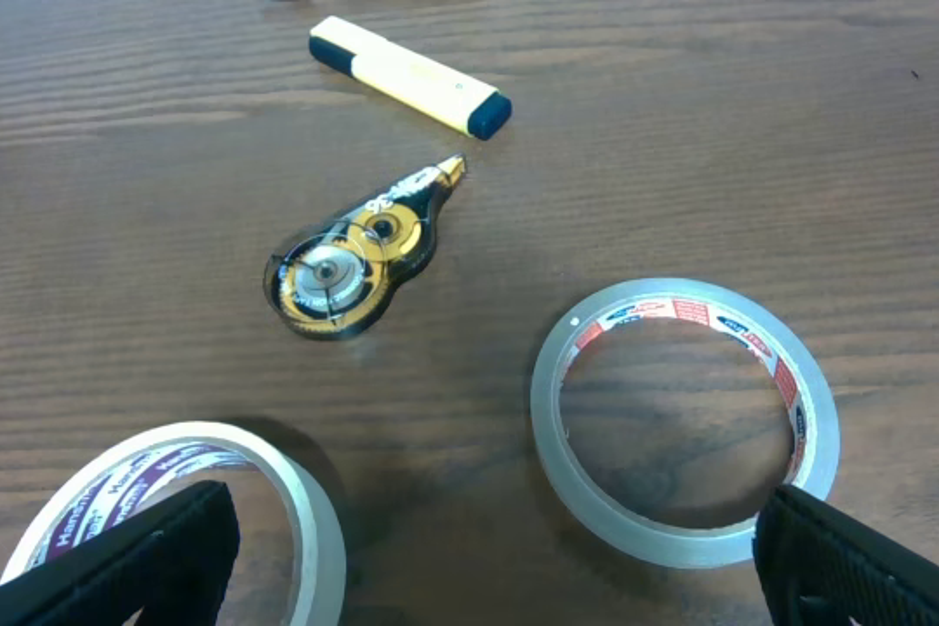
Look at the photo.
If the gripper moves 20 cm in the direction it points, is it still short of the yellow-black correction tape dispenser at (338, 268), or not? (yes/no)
No
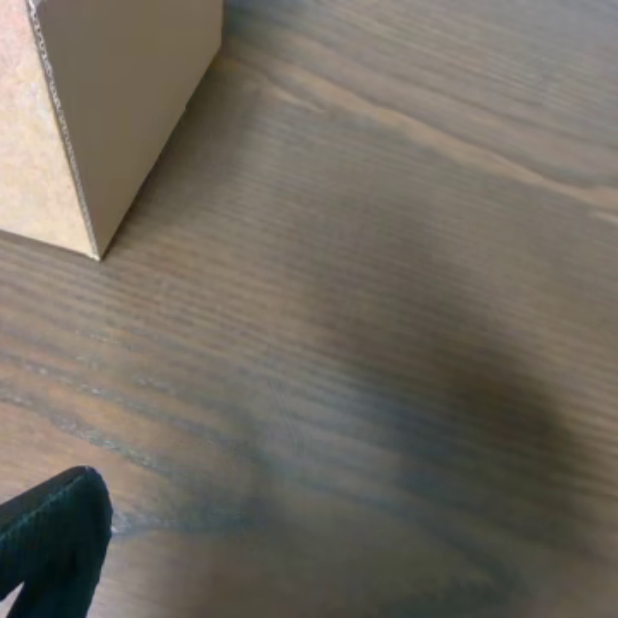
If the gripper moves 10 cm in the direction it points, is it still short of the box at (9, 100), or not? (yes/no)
No
